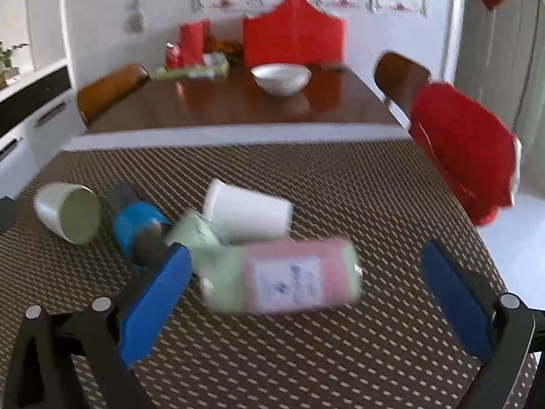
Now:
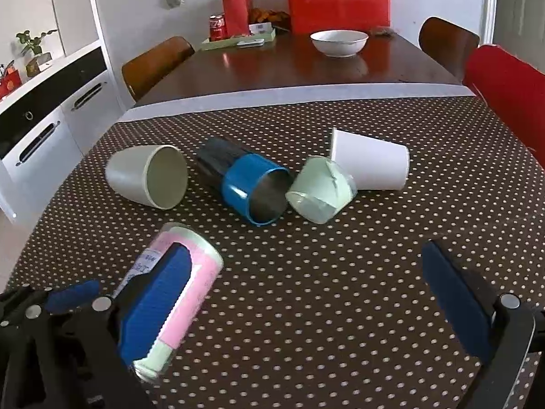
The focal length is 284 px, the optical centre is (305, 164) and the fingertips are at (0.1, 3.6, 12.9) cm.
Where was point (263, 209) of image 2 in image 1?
[147, 254]
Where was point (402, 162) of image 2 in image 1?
[282, 219]
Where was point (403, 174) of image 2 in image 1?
[283, 231]
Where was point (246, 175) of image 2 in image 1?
[133, 223]
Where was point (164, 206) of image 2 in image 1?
[75, 241]
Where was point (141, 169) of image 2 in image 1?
[57, 206]
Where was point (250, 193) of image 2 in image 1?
[132, 241]
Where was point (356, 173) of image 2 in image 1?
[233, 229]
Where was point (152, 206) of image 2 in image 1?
[66, 240]
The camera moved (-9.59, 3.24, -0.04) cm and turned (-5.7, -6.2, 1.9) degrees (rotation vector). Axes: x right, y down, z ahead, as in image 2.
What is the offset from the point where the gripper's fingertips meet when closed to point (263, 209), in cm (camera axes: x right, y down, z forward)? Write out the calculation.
In image 1: (147, 254)
Lens distortion: too large to triangulate
Depth: about 29.4 cm
Right of the camera: about -4.4 cm
Down from the camera: about 4.8 cm
From the fingertips = (right, down, depth) - fingertips = (-4.4, 4.8, 29.4) - (0.1, 3.6, 12.9) = (-4.5, 1.2, 16.5) cm
If I closed now, would that point be between the fingertips? no
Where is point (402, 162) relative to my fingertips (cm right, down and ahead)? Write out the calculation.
In image 1: (282, 219)
Lens distortion: small
With the camera's turn undone = (282, 219) rotated by (5.7, 6.2, -1.9) degrees = (314, 190)
Parallax in x = 314 - 402 = -88 px
Pixels from centre = 314 - 305 = 9 px
Depth = (focal length * move right - pixels from centre * move ahead) / parallax = (284 * (-9.59) - 9 * (-0.04)) / (-88) = (-2723.56 - (-0.36)) / (-88) = -2723.2 / (-88) = 30.9 cm
Right of the camera: about 11.0 cm
Down from the camera: about -0.2 cm
From the fingertips = (right, down, depth) - fingertips = (11.0, -0.2, 30.9) - (0.1, 3.6, 12.9) = (10.9, -3.8, 18.0) cm
If I closed now, would that point be between the fingertips? no
